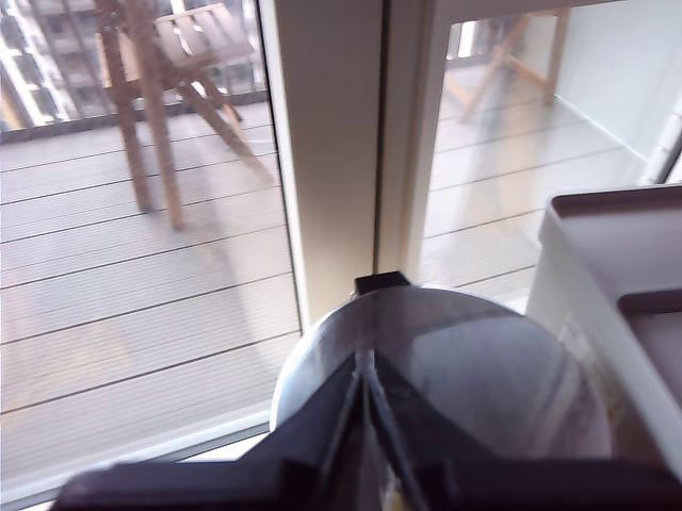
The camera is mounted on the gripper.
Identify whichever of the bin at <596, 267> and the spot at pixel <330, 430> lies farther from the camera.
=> The bin at <596, 267>.
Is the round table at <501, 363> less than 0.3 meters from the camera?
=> no
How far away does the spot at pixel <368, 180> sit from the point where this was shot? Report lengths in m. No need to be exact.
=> Maybe 0.56 meters.
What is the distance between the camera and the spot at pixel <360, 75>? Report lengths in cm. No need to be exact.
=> The depth is 46 centimeters.
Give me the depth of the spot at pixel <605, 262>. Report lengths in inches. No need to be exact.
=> It's roughly 21 inches from the lens.
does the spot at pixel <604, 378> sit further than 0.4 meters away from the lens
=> yes
